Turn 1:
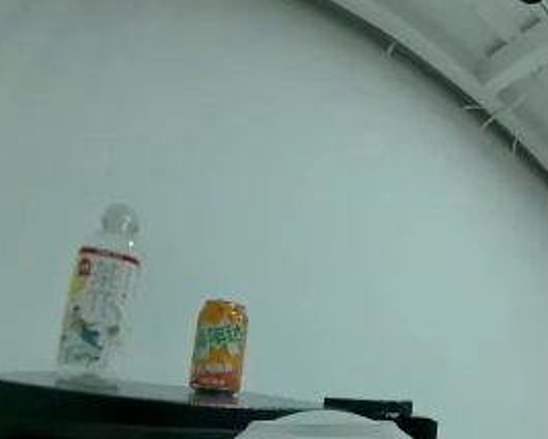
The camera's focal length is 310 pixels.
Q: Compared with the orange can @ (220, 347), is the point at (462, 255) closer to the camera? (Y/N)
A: N
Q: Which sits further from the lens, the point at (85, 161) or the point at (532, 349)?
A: the point at (532, 349)
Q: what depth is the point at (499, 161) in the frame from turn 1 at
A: 180.0 centimeters
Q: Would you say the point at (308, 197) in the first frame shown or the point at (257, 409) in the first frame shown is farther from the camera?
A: the point at (308, 197) in the first frame shown
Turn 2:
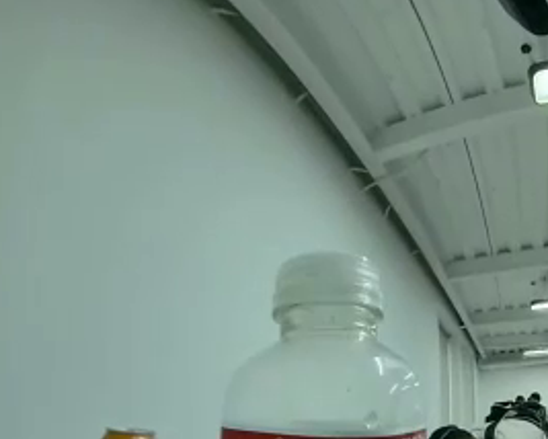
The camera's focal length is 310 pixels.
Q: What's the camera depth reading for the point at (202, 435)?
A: 71.6 centimeters
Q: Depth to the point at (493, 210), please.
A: 237.9 centimeters
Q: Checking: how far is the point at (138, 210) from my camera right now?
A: 85.8 centimeters
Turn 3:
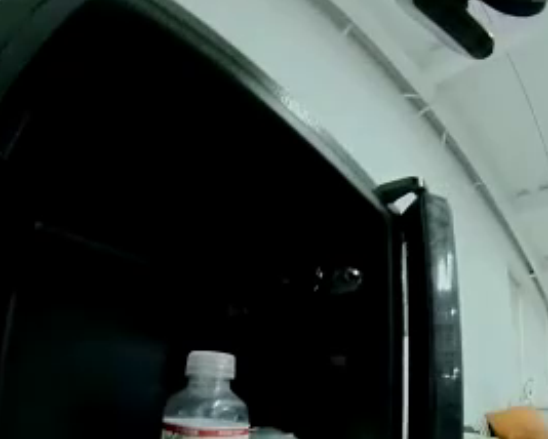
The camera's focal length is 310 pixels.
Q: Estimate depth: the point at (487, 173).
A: 249.0 centimeters
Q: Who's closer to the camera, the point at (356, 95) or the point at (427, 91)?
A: the point at (356, 95)
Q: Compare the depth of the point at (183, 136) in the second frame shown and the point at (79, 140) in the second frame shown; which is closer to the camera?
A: the point at (79, 140) in the second frame shown
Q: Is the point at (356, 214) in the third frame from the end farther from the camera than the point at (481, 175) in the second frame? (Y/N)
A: N
